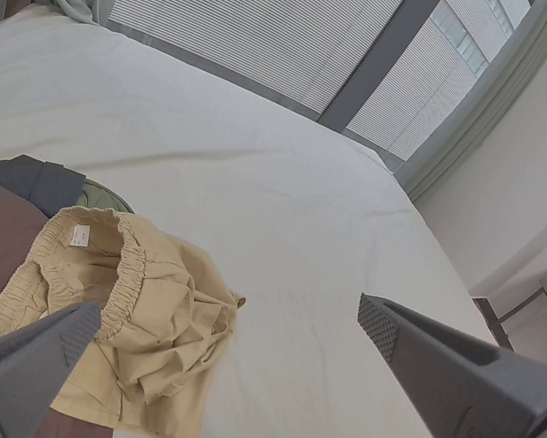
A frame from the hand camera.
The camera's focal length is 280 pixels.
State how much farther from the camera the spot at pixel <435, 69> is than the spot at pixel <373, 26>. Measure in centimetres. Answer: 19
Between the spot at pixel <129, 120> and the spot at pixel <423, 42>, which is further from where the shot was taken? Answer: spot at pixel <423, 42>
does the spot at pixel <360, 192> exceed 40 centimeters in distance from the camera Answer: yes
